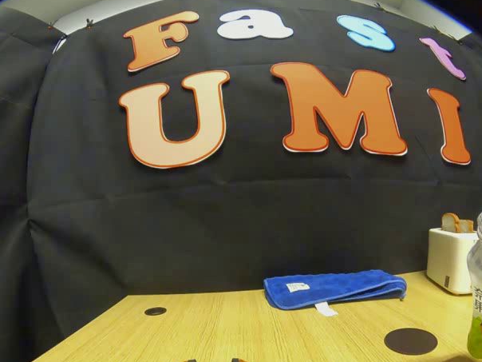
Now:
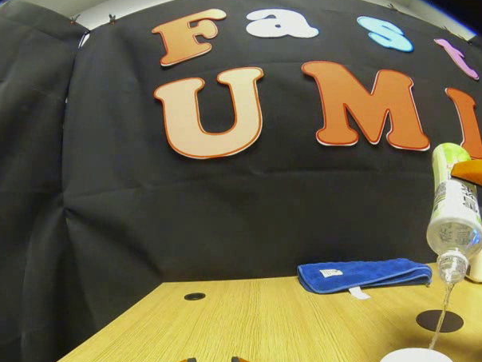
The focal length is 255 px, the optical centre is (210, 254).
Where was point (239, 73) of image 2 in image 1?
[204, 77]
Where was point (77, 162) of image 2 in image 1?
[42, 172]
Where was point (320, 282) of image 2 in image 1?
[285, 297]
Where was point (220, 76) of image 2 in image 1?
[185, 80]
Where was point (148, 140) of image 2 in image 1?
[112, 149]
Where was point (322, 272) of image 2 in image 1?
[289, 287]
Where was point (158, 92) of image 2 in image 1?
[123, 99]
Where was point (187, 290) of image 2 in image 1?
[149, 304]
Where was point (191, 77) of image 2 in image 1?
[157, 82]
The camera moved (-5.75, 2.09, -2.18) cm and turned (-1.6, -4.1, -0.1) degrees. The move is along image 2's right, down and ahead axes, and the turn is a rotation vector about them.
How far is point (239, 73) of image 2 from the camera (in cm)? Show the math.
Same point in image 1: (204, 77)
Lens distortion: too large to triangulate
Depth ≈ 56.1 cm
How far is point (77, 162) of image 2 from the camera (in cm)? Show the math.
Same point in image 1: (42, 172)
Lens distortion: too large to triangulate
Depth ≈ 67.2 cm
